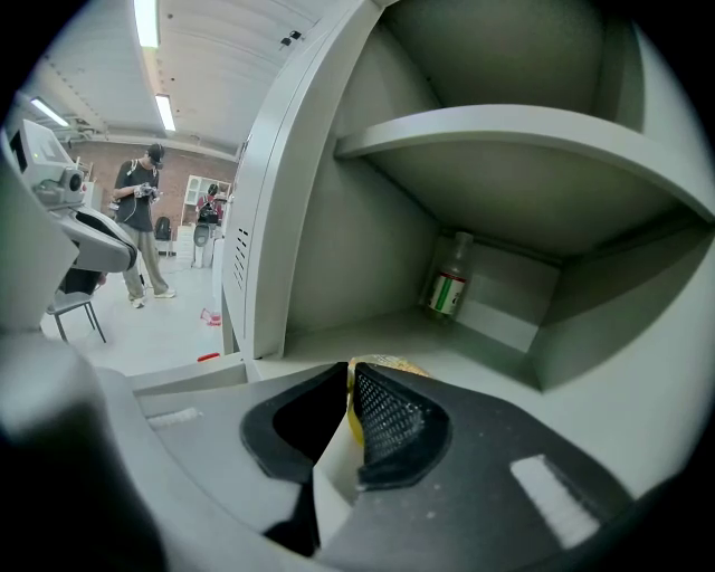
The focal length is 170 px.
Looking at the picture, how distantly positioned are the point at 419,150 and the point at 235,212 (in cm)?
25.4

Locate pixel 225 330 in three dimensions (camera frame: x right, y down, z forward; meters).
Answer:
(-0.317, 0.116, 0.344)

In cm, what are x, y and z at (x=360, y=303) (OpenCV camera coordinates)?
(0.7, 3.0, 24.5)

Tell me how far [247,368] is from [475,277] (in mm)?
439

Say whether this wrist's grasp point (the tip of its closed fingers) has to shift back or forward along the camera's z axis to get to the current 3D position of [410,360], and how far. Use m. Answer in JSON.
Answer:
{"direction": "forward", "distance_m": 0.079}

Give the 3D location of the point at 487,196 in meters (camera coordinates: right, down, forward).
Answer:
(0.138, -0.090, 0.138)

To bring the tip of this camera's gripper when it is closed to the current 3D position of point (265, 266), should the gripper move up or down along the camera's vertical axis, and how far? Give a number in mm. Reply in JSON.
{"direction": "up", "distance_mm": 64}

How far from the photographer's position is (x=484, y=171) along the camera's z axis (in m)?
0.100

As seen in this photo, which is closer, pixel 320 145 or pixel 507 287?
pixel 320 145

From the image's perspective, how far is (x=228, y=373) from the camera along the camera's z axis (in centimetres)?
13.7

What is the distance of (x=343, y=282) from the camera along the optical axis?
207mm

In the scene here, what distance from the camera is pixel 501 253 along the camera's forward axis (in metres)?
0.296

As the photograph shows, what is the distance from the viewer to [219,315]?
2.816ft

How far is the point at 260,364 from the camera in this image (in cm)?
12.3

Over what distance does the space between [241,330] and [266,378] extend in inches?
2.54

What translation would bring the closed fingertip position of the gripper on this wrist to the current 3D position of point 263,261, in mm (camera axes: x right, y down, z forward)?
(-56, -67, 1)

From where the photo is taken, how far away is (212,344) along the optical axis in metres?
0.663

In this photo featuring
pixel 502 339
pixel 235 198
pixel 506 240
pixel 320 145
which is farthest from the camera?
pixel 502 339

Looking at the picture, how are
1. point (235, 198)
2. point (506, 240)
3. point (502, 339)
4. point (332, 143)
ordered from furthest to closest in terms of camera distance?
1. point (502, 339)
2. point (506, 240)
3. point (235, 198)
4. point (332, 143)

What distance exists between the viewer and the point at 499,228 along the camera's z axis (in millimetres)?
218

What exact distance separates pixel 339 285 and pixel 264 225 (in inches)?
4.67

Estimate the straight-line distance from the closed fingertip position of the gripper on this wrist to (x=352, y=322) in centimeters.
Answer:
13.9

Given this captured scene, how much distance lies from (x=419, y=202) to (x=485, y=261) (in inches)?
8.27

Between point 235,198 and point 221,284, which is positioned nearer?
point 235,198

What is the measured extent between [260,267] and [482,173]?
0.186 meters

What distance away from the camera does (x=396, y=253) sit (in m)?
0.267

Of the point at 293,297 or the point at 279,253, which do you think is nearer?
the point at 279,253
